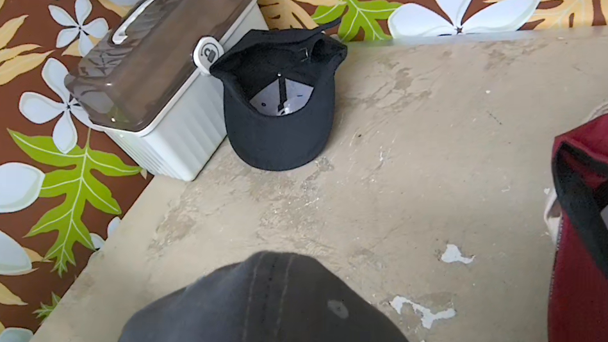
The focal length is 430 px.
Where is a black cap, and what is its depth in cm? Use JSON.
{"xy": [274, 143], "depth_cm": 63.8}
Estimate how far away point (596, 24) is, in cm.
56.6
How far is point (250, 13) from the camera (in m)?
0.764
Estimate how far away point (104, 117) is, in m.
0.694
